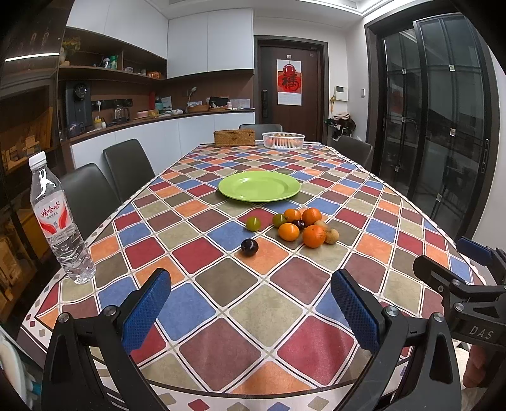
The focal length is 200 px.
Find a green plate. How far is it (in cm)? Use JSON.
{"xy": [250, 186], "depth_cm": 54.4}
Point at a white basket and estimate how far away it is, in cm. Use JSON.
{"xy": [273, 140], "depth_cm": 103.2}
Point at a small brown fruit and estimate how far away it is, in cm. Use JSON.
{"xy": [332, 236], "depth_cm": 31.2}
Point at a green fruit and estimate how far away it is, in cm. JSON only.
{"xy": [253, 223], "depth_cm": 35.5}
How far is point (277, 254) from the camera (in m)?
0.304
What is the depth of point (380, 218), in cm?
39.2
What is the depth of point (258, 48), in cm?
180.3
